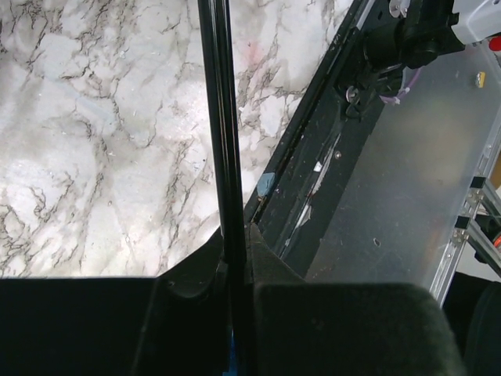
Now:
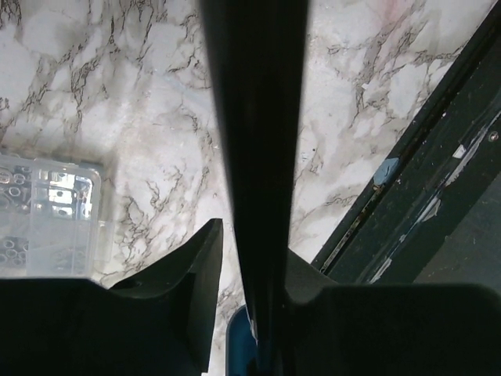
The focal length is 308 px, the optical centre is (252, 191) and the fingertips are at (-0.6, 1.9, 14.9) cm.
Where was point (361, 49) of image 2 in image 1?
[235, 80]
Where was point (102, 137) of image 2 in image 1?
out of view
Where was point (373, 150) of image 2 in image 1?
[254, 163]
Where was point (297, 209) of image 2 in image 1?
[192, 217]
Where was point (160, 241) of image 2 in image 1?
[43, 258]
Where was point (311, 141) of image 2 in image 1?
[201, 152]
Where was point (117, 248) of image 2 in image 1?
out of view
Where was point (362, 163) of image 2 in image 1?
[246, 174]
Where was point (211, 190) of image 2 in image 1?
[106, 198]
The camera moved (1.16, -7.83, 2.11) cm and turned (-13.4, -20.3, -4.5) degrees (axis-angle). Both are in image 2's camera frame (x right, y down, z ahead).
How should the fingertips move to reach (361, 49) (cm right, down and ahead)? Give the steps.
Same point in image 1: (235, 80)
Lens distortion: small
Without the rotation = (235, 80) rotated by (13.4, 20.3, 4.5) degrees = (367, -17)
Shift in y = -17 - 49 = -66 px
Pixels from centre = -17 - 191 = -208 px
Depth = (focal length * move down - pixels from centre * move ahead) / shift = (308 * (-7.83) - (-208) * 2.11) / (-66) = (-2411.64 - (-438.88)) / (-66) = -1972.76 / (-66) = 29.9 cm
Right of the camera ~ 10.6 cm
Down from the camera ~ -13.9 cm
From the fingertips = (right, down, depth) - fingertips = (10.6, -13.9, 29.9) - (-0.6, 1.9, 14.9) = (11.2, -15.8, 15.0) cm
Is that point where the fingertips would close? no
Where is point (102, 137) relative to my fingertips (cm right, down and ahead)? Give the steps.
Same point in image 1: out of view, so can't triangulate
Depth by eye ~ 28.5 cm
Right of the camera ~ -14.1 cm
Down from the camera ~ -5.1 cm
From the fingertips = (right, down, depth) - fingertips = (-14.1, -5.1, 28.5) - (-0.6, 1.9, 14.9) = (-13.5, -7.0, 13.6) cm
Is that point where the fingertips would close? no
